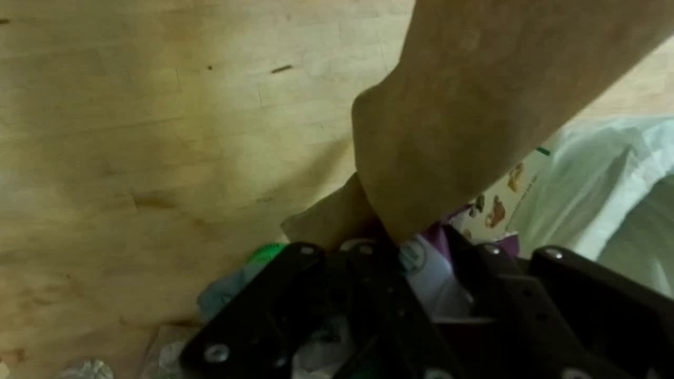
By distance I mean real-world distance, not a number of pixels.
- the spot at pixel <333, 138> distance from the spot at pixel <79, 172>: 25.5 centimetres
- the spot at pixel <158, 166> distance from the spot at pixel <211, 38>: 13.8 centimetres
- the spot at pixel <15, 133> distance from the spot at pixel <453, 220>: 40.4 centimetres
